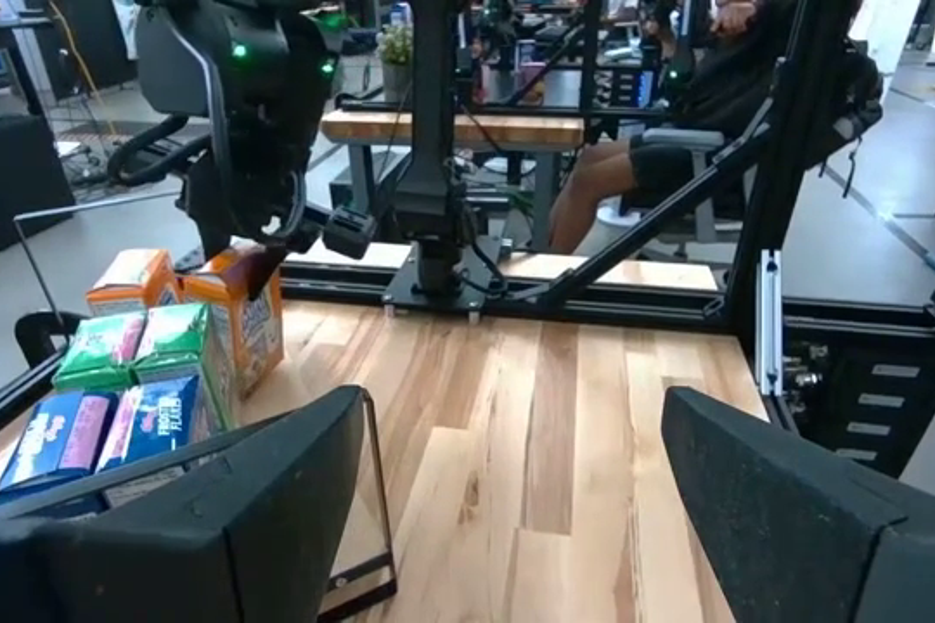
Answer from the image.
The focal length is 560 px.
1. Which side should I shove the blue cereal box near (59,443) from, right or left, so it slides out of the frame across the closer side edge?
right
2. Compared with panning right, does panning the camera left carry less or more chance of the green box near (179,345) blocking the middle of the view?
more
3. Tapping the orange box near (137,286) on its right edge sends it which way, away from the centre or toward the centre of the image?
away from the centre
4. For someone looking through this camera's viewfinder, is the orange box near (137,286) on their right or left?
left
